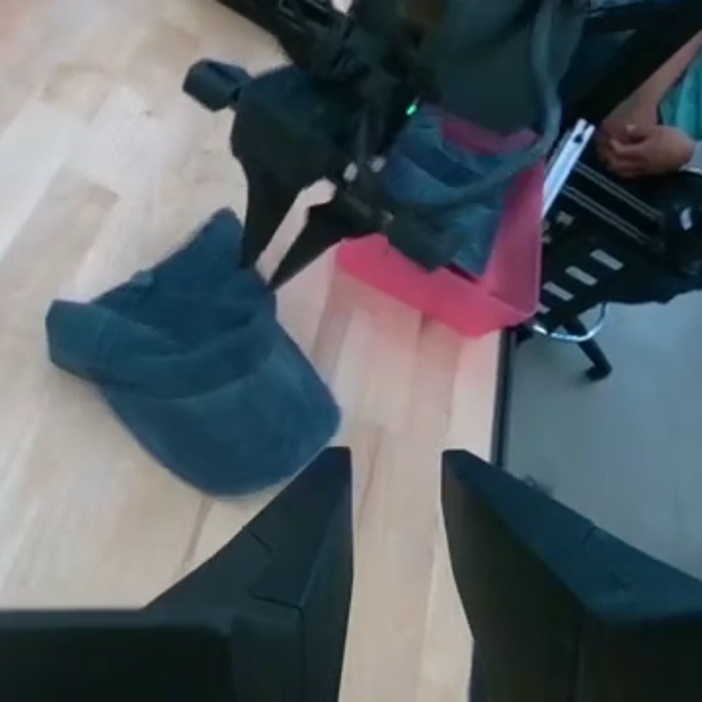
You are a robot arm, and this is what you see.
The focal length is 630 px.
With respect to the gripper, is the grey hat at (184, 350) located on the left or on the right? Answer: left
How far forward must the end effector still travel before its fingertips draw level with the grey hat at (184, 350) in inches? Just the number. Answer: 11.6
